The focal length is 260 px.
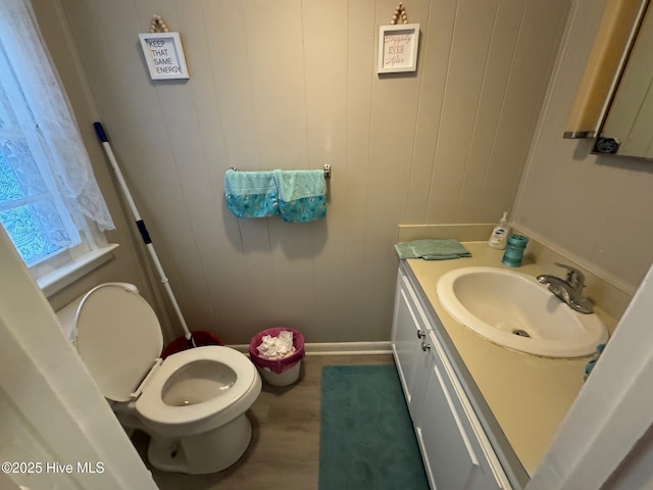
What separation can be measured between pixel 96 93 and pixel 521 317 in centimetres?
206

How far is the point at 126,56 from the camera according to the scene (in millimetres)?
1115

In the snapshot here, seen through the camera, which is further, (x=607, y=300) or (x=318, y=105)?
(x=318, y=105)

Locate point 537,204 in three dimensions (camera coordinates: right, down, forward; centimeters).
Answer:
(98, -19, 122)

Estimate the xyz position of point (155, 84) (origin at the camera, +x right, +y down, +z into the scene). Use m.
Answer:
(-0.75, -0.70, 1.15)

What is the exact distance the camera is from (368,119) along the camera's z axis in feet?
4.00

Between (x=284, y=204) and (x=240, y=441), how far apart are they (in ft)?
3.73

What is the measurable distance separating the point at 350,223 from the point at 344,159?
0.33 m

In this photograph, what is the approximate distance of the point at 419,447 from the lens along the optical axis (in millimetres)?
1228

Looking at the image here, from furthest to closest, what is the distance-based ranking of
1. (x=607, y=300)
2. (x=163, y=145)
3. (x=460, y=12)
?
(x=163, y=145) > (x=460, y=12) > (x=607, y=300)

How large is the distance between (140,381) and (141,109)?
119cm

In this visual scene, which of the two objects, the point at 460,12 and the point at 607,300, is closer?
the point at 607,300

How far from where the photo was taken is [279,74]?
1.14 m

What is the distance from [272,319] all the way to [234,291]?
1.00ft

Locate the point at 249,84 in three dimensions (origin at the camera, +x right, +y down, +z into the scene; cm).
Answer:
(-34, -71, 116)

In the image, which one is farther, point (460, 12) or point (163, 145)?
point (163, 145)

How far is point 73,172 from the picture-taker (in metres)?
1.06

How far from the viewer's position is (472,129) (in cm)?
123

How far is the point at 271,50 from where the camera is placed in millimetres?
1107

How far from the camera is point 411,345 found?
1.26 meters

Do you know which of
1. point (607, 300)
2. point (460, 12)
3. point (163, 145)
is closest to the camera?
point (607, 300)

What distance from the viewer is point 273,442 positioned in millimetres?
1307

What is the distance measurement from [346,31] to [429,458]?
1.77 m
